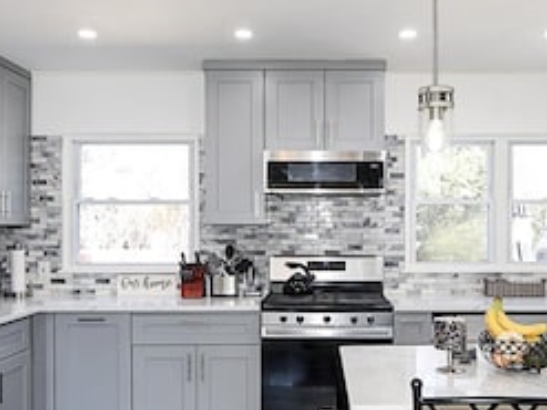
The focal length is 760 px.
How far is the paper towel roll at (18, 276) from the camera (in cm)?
489.1
